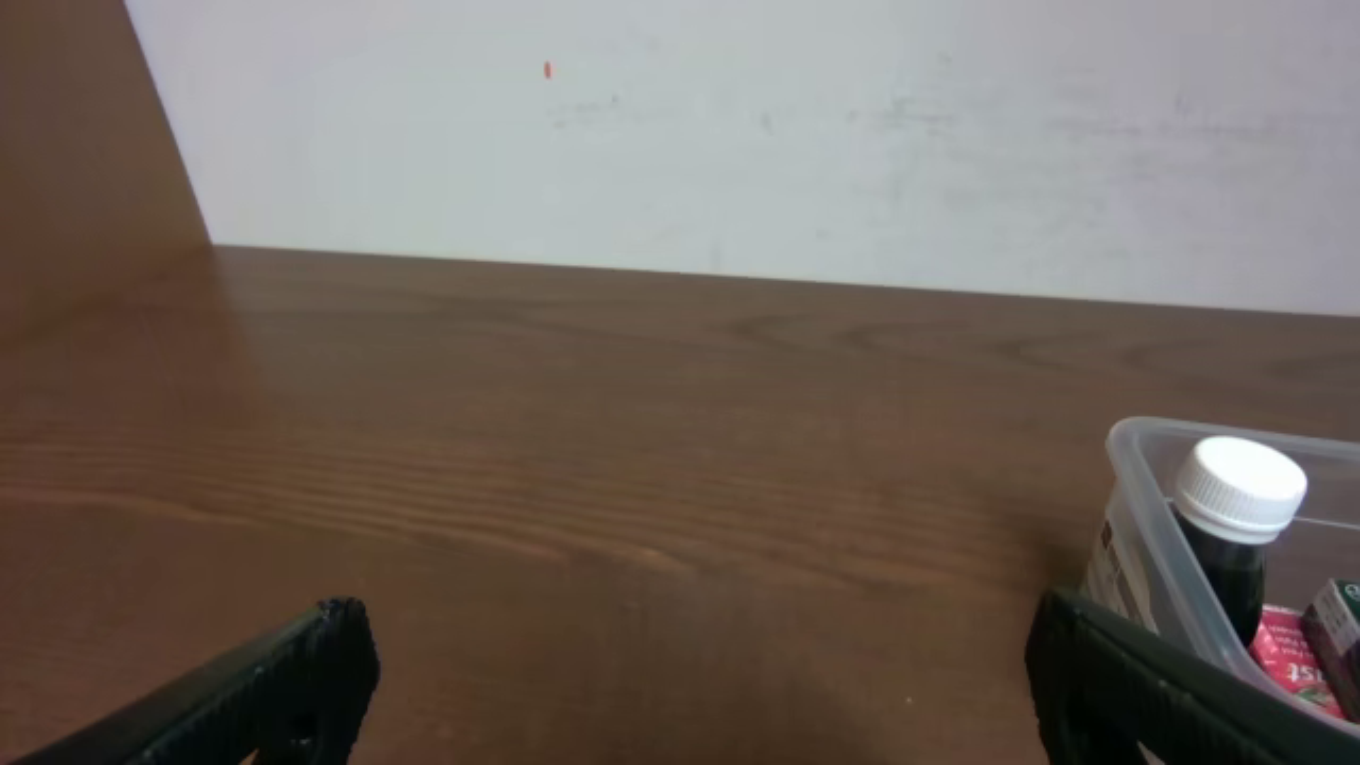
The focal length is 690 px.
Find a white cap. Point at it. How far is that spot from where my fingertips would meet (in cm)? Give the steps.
Where the fingertips would meet: at (683, 630), depth: about 9.5 cm
White cap: at (1239, 481), depth: about 21.6 cm
Forward = object depth - fingertip depth = 21.6 - 9.5 = 12.1 cm
Right of the fingertips: about 17.5 cm
Down from the fingertips: about -0.4 cm
Straight-line distance = sqrt(forward^2 + right^2 + down^2) = sqrt(12.1^2 + 17.5^2 + (-0.4)^2) = 21.3 cm
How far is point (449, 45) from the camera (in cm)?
54.8
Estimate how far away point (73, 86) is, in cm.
52.8
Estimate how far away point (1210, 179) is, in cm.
52.8
